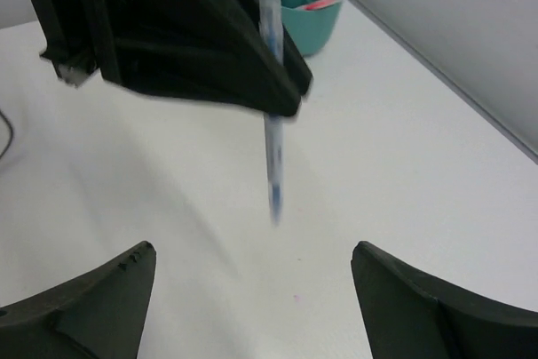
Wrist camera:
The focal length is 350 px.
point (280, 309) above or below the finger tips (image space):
Below.
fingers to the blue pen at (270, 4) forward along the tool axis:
66 millimetres.
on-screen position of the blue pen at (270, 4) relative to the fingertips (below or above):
Above.
